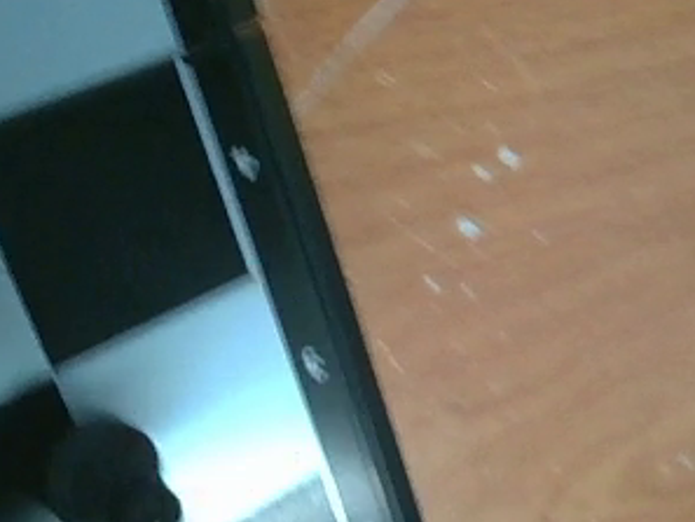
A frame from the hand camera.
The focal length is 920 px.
Could you estimate how far pixel (3, 340) is from the camera? Answer in a sentence.
The range from the camera to pixel (3, 340) is 11.2 centimeters.

Note to self: check how much farther pixel (452, 113) is from the camera than pixel (52, 436). Answer in a sentence.
Taking pixel (52, 436) as the reference, pixel (452, 113) is farther away by 5.2 centimeters.

Where along the depth axis is pixel (43, 111), counting from the camera? Answer in a sentence.
From where the picture was taken, pixel (43, 111) is about 11.3 centimeters away.

Please estimate how far pixel (43, 111) lies from pixel (452, 113). Answer in a sentence.
The 3D distance between pixel (43, 111) and pixel (452, 113) comes to 7.9 centimeters.

Camera-to-pixel (232, 321) range? Answer in a sentence.
Pixel (232, 321) has a depth from the camera of 13.0 centimeters.

What is the direct line distance between pixel (52, 436) and pixel (232, 321)? Answer in a sentence.
Going straight from pixel (52, 436) to pixel (232, 321) covers 3.0 centimeters.

Give the depth of pixel (342, 410) relative to the camera. Answer in a sentence.
Pixel (342, 410) is at a depth of 14.1 centimeters.

Quick check: how far is pixel (342, 410) from pixel (319, 57)? Answer in a sentence.
distance from pixel (342, 410) to pixel (319, 57) is roughly 5.7 centimeters

